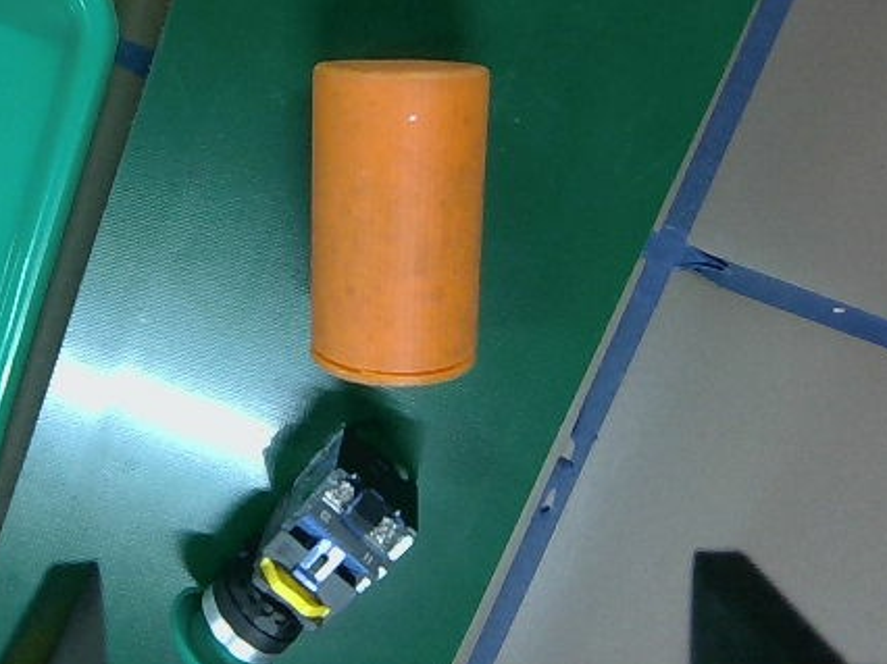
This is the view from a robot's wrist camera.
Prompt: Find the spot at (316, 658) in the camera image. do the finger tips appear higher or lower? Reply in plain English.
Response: In the camera image, the finger tips appear higher than the spot at (316, 658).

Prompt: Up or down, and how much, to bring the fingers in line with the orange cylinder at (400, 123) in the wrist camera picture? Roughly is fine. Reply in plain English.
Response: Go 75 millimetres up.

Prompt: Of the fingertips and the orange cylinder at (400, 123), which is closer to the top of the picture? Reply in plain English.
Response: The orange cylinder at (400, 123) is closer to the top edge than the fingertips.

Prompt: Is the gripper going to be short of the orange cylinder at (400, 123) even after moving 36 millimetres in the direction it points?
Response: Yep.

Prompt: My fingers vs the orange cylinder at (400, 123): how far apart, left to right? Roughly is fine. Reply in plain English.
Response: I'd say 7 millimetres to the right.

